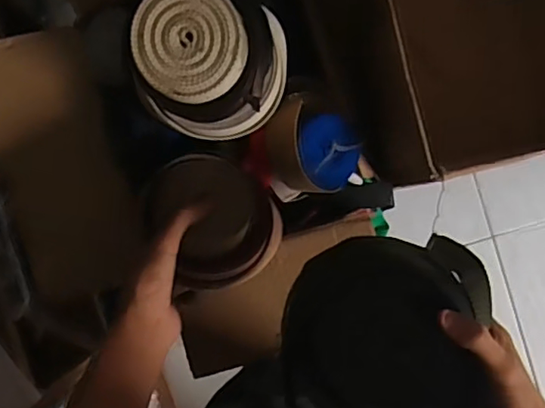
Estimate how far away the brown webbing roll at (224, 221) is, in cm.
52.9
